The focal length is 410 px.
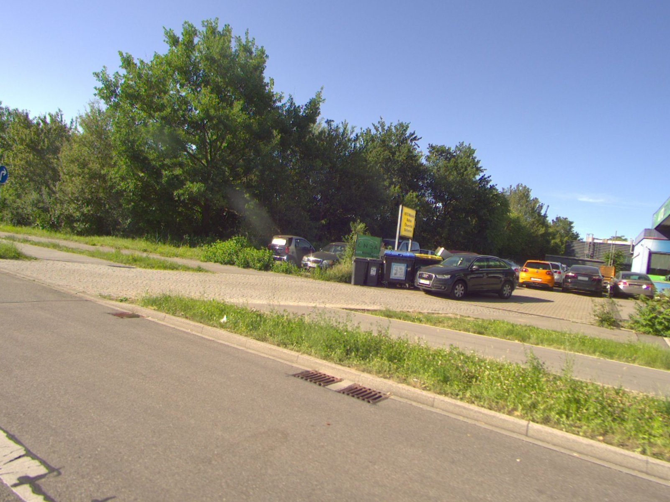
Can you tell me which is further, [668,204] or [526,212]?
[526,212]

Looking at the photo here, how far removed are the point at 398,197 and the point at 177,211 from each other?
16.7 meters

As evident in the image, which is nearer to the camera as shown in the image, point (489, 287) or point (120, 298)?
point (120, 298)

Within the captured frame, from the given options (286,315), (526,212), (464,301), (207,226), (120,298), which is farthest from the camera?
(526,212)

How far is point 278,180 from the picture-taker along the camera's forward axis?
22.2 meters

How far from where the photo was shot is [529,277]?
70.8ft

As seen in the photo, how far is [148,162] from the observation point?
2184 cm

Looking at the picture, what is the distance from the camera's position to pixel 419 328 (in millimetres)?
8791

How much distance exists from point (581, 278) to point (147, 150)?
23562 mm

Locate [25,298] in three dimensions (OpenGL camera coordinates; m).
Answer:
(-5.81, -0.87, -7.87)

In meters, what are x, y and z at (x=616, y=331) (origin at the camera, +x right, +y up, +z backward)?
(7.55, -2.07, -10.87)

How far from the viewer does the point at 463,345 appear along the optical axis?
7.42m

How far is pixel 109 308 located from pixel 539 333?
29.4 feet

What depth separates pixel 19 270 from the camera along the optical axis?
1143cm

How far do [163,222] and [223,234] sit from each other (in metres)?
4.49

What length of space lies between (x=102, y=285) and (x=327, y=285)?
23.1 feet

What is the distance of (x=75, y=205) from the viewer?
24022mm

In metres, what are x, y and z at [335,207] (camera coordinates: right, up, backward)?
(0.03, 2.57, -25.39)

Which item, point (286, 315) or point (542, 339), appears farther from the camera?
point (542, 339)

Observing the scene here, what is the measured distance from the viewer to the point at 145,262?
15.6 meters

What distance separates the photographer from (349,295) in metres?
12.7

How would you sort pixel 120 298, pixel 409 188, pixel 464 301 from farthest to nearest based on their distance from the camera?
pixel 409 188 > pixel 464 301 > pixel 120 298

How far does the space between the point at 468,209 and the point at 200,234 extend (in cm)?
2433
